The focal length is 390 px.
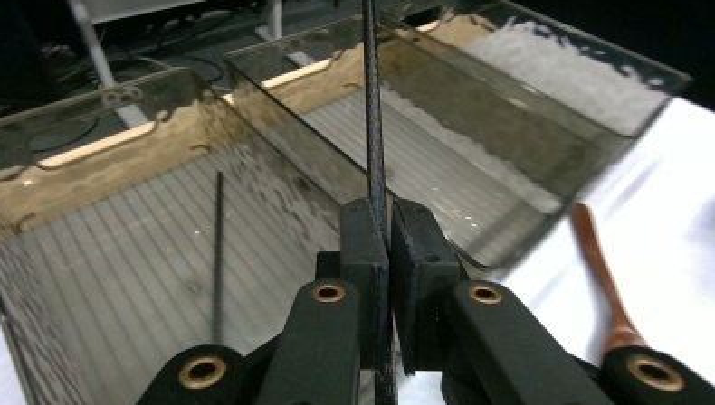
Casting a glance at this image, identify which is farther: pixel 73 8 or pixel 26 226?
pixel 73 8

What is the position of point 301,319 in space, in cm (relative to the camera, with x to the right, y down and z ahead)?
(-0.9, 1.9, 6.3)

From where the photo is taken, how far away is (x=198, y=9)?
190.8 centimetres

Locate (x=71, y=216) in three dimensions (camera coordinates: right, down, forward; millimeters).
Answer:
(-210, 10, 281)

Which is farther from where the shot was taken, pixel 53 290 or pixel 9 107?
pixel 9 107

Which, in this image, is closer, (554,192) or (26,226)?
(26,226)

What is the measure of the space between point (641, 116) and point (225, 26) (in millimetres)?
1911

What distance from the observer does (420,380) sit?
0.764 feet

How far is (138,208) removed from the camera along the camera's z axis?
0.958 ft

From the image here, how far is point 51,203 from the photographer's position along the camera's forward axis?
0.918 ft

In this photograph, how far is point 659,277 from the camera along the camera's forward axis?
0.997 feet

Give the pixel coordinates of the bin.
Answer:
[19, 261]

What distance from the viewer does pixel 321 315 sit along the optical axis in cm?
6.4

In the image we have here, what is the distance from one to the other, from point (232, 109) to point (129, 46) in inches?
70.62

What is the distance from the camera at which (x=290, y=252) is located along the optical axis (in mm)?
279

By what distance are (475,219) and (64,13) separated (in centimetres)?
177.4

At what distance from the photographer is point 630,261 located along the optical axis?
0.31 meters

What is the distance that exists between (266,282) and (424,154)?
0.19 metres
